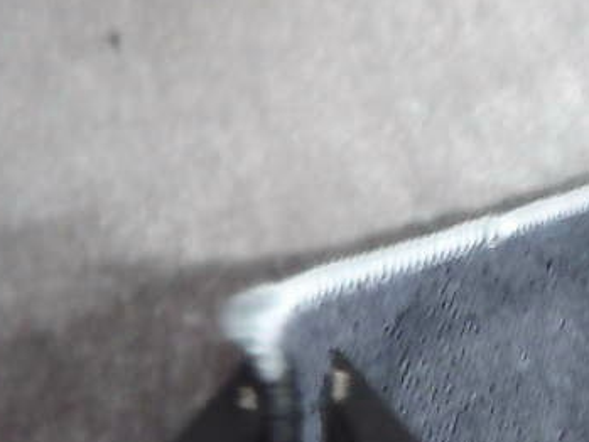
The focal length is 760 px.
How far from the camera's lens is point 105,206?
0.142 meters

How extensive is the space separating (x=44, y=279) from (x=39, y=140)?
2.6cm

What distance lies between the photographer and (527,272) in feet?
0.627

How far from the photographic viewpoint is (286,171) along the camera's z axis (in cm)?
16.6

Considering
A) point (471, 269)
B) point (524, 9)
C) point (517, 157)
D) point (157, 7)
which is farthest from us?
point (524, 9)

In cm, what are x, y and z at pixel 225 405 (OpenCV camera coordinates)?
(-0.9, 2.5, 10.5)

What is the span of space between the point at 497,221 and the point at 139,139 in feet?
0.307

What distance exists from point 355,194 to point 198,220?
4.0 cm

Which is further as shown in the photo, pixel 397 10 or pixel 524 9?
pixel 524 9

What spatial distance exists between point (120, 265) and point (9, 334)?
0.074ft

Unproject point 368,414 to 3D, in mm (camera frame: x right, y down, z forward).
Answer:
(10, 26, 103)

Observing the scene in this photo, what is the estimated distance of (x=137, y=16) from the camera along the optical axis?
15.7 centimetres

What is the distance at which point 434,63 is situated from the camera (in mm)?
200

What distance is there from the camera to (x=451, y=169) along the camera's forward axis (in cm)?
19.2

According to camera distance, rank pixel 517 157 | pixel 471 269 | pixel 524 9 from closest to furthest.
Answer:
pixel 471 269 < pixel 517 157 < pixel 524 9

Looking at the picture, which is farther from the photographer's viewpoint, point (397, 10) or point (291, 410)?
point (397, 10)

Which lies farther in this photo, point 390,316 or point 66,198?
point 390,316

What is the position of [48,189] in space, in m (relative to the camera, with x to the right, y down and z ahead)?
(-0.044, -0.006, 0.137)

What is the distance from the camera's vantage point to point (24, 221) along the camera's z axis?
134 millimetres

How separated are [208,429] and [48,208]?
0.190 ft

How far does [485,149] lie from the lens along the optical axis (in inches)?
7.92

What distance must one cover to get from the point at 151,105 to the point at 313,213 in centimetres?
4.1

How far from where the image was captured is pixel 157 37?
158 mm
